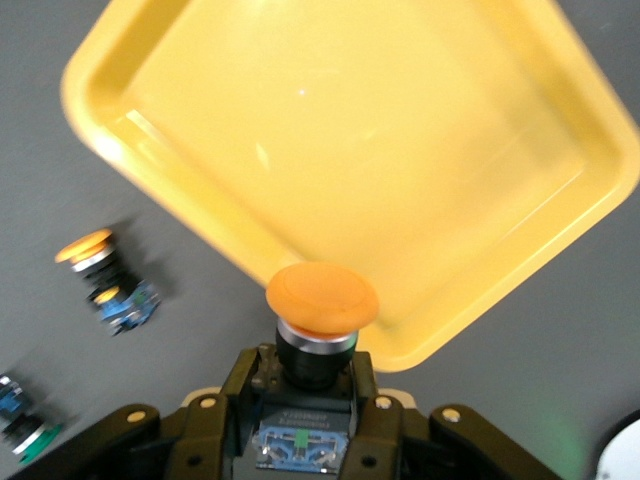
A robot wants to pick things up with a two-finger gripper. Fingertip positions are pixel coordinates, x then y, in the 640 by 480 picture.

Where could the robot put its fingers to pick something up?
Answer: [[87, 305], [163, 273]]

